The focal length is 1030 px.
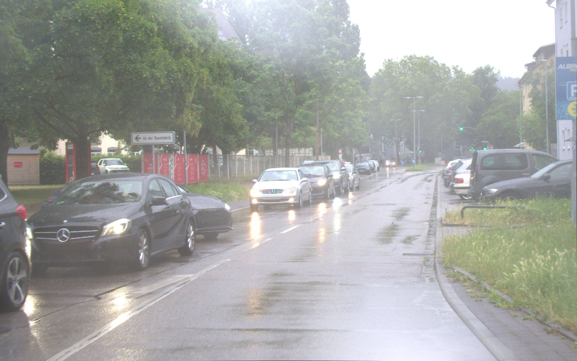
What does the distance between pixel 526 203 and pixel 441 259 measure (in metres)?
11.7

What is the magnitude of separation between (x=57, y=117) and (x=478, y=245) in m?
33.9

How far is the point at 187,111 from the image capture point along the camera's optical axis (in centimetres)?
3789

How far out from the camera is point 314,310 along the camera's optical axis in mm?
11221

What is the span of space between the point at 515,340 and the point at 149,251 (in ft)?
23.7

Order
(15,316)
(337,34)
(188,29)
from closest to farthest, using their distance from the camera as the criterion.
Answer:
1. (15,316)
2. (188,29)
3. (337,34)

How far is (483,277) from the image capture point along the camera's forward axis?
1303 cm

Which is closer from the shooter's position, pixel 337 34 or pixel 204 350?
pixel 204 350

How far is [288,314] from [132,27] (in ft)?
76.2

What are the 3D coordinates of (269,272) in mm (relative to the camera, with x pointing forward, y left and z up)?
(14691, 248, -1350)

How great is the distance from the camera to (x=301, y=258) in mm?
17279

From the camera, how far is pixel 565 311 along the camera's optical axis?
9425 mm

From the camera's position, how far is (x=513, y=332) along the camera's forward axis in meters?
9.23

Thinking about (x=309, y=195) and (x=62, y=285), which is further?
(x=309, y=195)

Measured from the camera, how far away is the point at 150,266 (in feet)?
48.7

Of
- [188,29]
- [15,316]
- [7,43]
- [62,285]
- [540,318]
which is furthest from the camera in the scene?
[188,29]

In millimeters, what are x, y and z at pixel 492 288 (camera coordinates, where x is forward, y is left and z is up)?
(12100, -2416, -1308)

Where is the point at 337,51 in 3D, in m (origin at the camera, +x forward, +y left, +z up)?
(56.72, -2.78, 6.84)

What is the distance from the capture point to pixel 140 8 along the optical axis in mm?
36125

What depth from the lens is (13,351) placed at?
8770 millimetres

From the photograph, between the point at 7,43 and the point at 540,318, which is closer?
the point at 540,318

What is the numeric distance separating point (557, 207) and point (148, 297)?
44.9 feet

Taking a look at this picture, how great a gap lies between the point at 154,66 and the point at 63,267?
20155 mm
